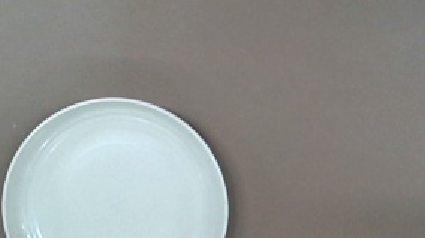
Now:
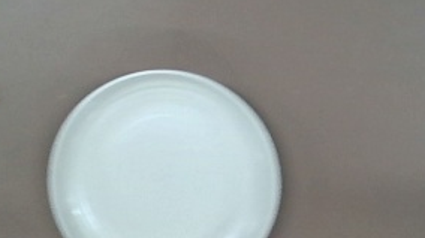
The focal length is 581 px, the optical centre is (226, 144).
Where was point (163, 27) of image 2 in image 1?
[112, 56]
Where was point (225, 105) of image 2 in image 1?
[173, 130]
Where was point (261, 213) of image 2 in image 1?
[212, 235]
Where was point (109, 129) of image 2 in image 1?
[61, 157]
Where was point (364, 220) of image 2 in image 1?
out of view
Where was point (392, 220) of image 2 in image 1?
out of view
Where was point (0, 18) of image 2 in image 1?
out of view
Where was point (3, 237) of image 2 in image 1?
out of view
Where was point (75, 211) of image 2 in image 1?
out of view
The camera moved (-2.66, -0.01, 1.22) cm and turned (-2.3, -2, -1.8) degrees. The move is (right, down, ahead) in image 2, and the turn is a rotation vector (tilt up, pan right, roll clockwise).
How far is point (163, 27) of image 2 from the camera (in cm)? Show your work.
In image 1: (112, 56)
Lens distortion: small
Without the rotation = (112, 56) rotated by (2.3, 2, 1.8) degrees = (135, 29)
Shift in x = 135 - 163 = -28 px
Pixels from centre = 135 - 226 = -91 px
Depth = (focal length * move right - pixels from centre * move ahead) / shift = (581 * (-2.66) - (-91) * 1.22) / (-28) = (-1545.46 - (-111.02)) / (-28) = -1434.44 / (-28) = 51.2 cm
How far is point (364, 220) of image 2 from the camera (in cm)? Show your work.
In image 1: out of view, so can't triangulate
Depth by eye ≈ 52.5 cm
